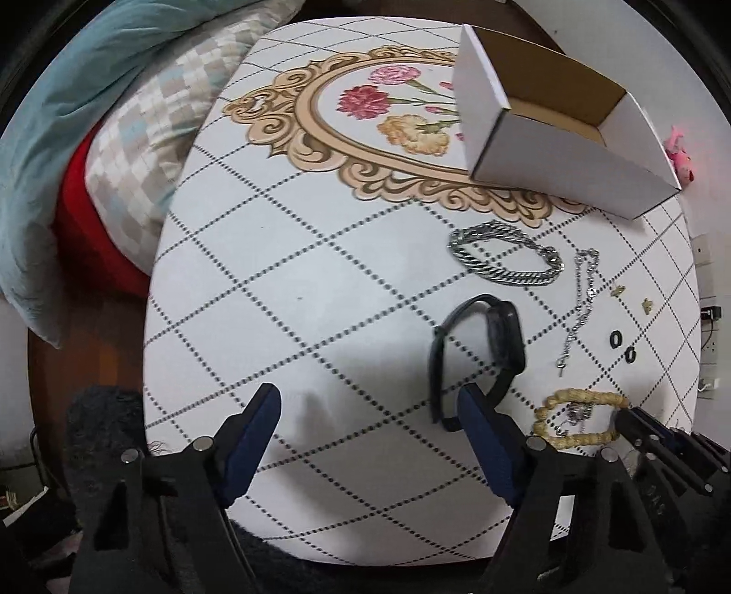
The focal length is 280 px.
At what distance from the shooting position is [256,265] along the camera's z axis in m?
0.171

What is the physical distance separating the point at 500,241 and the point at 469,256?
2.8cm

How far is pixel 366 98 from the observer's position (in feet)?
0.613

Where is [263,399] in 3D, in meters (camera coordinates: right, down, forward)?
(-0.038, 0.032, 0.095)

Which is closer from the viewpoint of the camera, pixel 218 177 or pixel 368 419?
pixel 368 419

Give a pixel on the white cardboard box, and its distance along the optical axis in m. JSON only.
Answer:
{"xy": [566, 137], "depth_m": 0.105}

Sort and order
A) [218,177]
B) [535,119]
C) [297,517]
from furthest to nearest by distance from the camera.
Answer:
[218,177] → [297,517] → [535,119]

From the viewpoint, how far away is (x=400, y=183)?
0.174 meters

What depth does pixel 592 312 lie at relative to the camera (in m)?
0.158

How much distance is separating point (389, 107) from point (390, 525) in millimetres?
310

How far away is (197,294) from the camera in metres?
0.170

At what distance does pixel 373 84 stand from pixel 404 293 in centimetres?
19.3

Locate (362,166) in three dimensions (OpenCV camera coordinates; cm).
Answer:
(-0.4, -10.1, 17.7)

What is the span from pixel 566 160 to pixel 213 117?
0.297 metres

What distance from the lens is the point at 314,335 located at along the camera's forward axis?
164 millimetres

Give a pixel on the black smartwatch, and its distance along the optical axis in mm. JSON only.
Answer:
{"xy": [493, 342], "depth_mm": 159}

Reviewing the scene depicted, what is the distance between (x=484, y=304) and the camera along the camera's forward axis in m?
0.162

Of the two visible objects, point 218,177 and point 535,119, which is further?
point 218,177

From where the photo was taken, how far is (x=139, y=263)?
9.81 inches
